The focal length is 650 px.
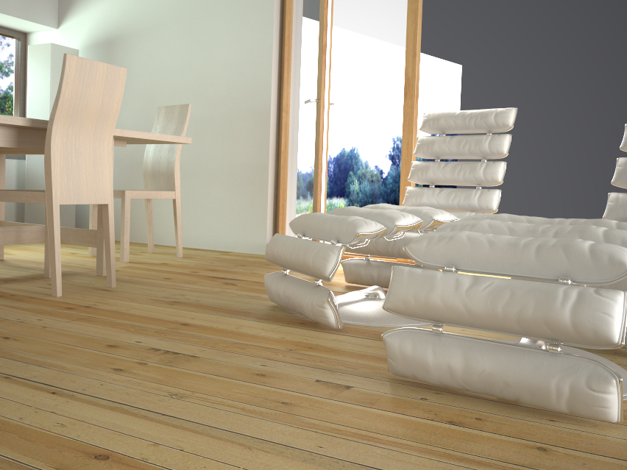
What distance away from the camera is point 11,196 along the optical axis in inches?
110

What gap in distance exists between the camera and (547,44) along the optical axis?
3.85 meters

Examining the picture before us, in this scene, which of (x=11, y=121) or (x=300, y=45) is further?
(x=300, y=45)

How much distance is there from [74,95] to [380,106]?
79.7 feet

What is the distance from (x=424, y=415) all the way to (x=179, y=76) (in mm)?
4013

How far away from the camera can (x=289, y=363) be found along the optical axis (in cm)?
186

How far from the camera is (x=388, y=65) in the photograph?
1041 inches

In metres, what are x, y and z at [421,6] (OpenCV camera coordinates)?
(0.70, -1.48, 4.18)

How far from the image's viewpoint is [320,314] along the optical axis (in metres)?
2.27

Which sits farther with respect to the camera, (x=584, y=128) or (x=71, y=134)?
(x=584, y=128)

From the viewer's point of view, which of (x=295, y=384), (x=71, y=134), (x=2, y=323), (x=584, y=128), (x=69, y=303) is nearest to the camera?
(x=295, y=384)

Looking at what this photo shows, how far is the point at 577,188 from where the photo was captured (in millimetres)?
3819

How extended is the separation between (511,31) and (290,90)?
4.83 ft

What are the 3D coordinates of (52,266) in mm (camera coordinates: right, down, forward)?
(-1101, 134, 2724)

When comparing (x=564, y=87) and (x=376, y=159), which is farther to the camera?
(x=376, y=159)

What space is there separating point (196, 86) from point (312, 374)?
355 centimetres

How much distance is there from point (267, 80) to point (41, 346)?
9.96 ft

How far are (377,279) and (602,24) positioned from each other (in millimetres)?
2004

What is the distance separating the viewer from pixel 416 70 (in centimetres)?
421

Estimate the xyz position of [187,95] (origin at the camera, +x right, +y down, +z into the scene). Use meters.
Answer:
(-0.96, -1.06, 4.90)

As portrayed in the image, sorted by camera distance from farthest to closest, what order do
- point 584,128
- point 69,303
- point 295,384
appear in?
point 584,128, point 69,303, point 295,384

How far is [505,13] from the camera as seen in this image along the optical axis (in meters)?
3.95

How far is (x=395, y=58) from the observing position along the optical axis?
26.8 meters
